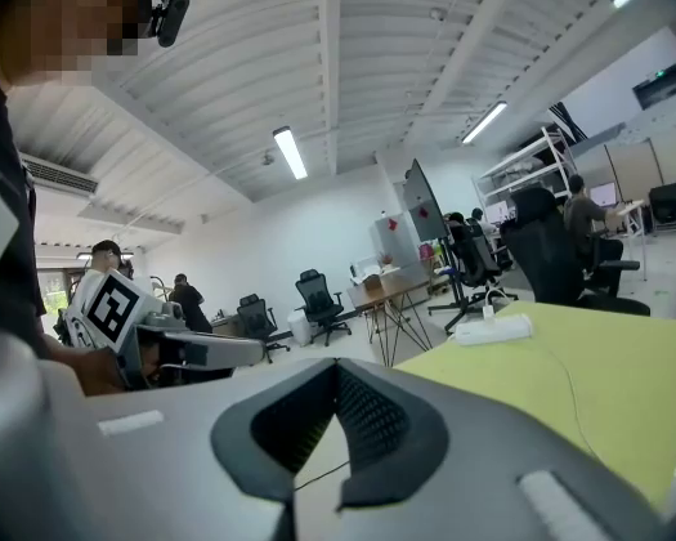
Does the camera see the spot at pixel <395, 110> from a shorter distance than the spot at pixel <506, 195>? Answer yes or no.
yes
What's the range from the camera to the spot at pixel <335, 150>? In centimetres, please. Roughly is fine. Say it as you would aloud.
two hundred sixty-two centimetres
Find the distance between the spot at pixel <425, 229> and the camera. In centimetres, please. Roughly is fine. Say it as you would aloud.
two hundred four centimetres
The spot at pixel <260, 174> — depth? In centimetres, please. Roughly is fine. Say it as you would aloud.
two hundred ninety-one centimetres
